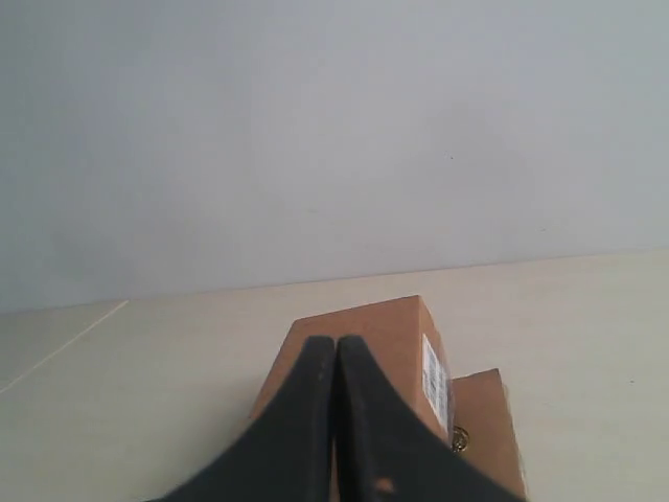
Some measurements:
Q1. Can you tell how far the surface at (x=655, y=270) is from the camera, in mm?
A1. Looks like 573 millimetres.

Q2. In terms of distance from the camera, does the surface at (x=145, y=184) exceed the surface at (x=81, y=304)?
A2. no

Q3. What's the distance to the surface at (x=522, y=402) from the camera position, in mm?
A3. Estimated at 458 millimetres.

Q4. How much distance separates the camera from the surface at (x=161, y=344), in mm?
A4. 804 millimetres or so.

